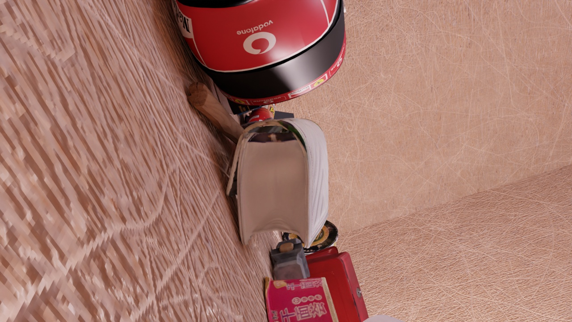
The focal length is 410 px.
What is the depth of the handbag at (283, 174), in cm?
51.3
